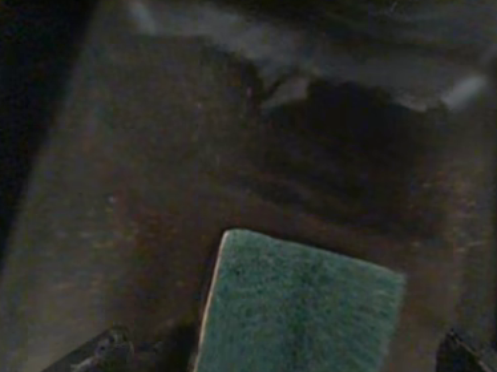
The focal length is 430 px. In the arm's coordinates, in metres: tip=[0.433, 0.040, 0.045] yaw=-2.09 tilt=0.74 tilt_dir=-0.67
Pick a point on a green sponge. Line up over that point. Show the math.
Green sponge: at (297, 338)
Going straight down, the gripper lands at: (263, 340)
Error right in the picture ≈ 0.012 m
Error up in the picture ≈ 0.001 m
Picture right, in the arm's axes = (cos(yaw), sin(yaw)) = (cos(-2.09), sin(-2.09)) = (-0.496, -0.868)
Picture up, in the arm's axes = (-sin(yaw), cos(yaw)) = (0.868, -0.496)
Move = error right · picture right + error up · picture up = 0.012 · (-0.496, -0.868) + 0.001 · (0.868, -0.496) = (-0.005, -0.011) m
Goal = tip + move = (0.433, 0.040) + (-0.005, -0.011) = (0.428, 0.029) m
Length of the move = √((-0.005)² + (-0.011)²) = 0.012 m
Lined up before moving (within 0.02 m)? 0.012 < 0.02, so yes
